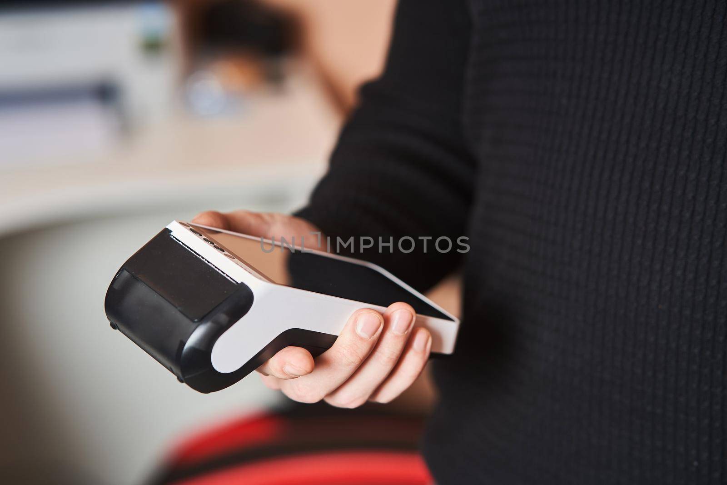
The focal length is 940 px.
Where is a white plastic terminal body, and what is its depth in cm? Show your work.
Pixel: (293, 308)
Edge pixels: (173, 234), (456, 330)
Span in the image = sqrt((456 - 173)^2 + (330 - 234)^2) = 299 px
True span: about 15.5 cm
Depth = focal length * true span / span in the image = 940 * 15.5 / 299 = 48.7 cm
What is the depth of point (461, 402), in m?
0.675
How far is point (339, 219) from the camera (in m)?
0.637
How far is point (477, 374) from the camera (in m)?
0.661
